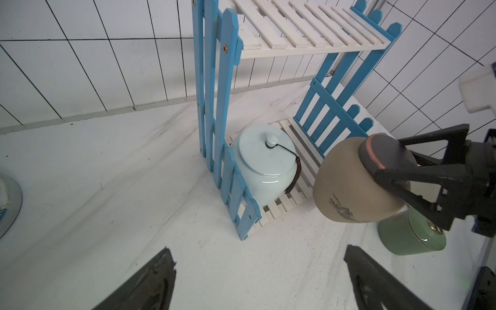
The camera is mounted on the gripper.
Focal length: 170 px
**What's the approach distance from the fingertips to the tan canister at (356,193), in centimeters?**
12.1

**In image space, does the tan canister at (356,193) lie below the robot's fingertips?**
no

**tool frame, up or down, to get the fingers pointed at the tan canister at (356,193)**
down

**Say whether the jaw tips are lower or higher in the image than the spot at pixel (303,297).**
higher

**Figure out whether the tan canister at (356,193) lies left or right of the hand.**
right

